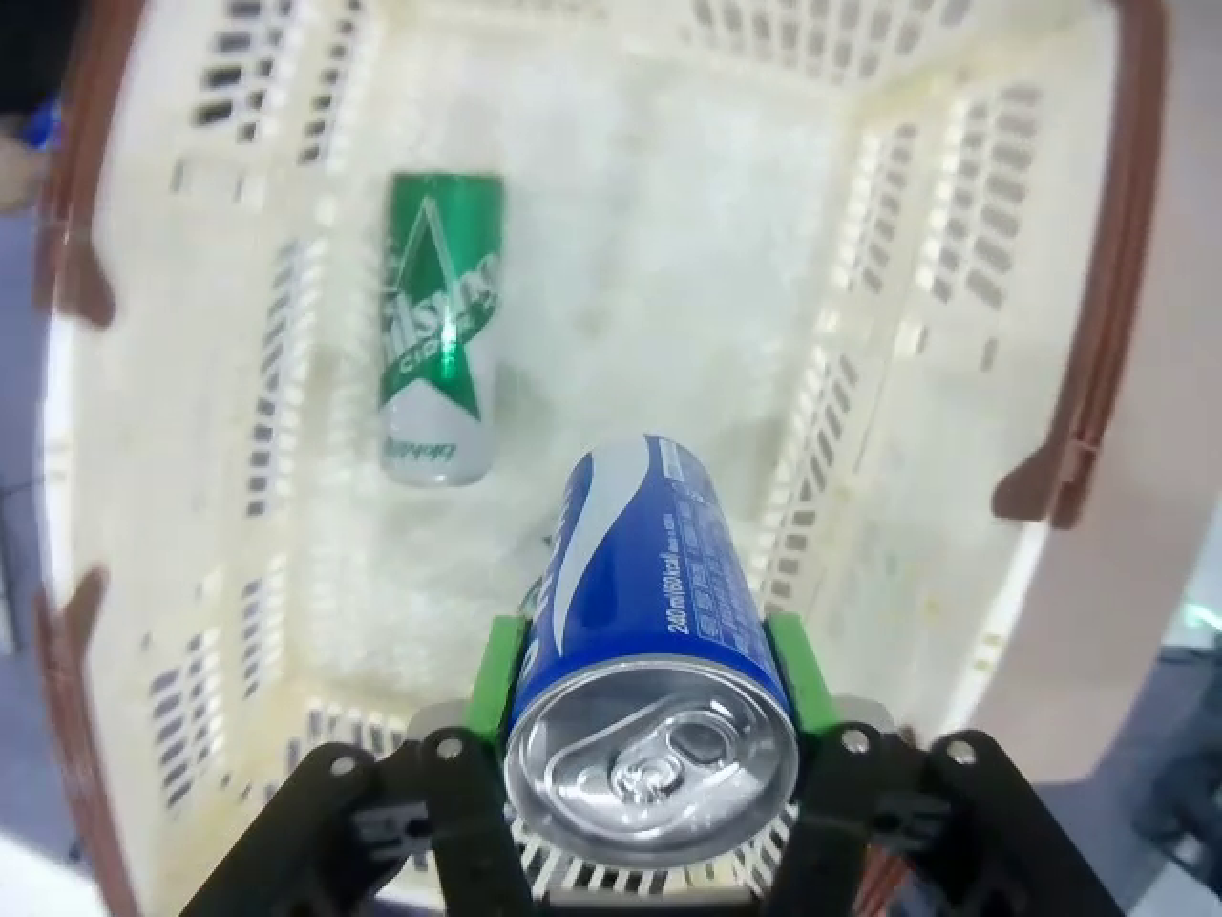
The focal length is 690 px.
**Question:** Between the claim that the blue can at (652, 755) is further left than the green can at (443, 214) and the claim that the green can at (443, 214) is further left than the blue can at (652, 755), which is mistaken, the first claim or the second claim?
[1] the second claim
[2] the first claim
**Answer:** 2

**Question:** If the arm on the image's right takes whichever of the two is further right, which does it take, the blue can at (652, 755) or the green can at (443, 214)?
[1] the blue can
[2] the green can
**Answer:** 1

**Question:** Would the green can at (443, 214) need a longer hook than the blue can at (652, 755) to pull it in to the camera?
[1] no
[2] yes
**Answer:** 2

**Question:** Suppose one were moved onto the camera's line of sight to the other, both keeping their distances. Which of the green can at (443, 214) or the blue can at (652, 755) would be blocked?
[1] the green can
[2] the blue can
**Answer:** 1

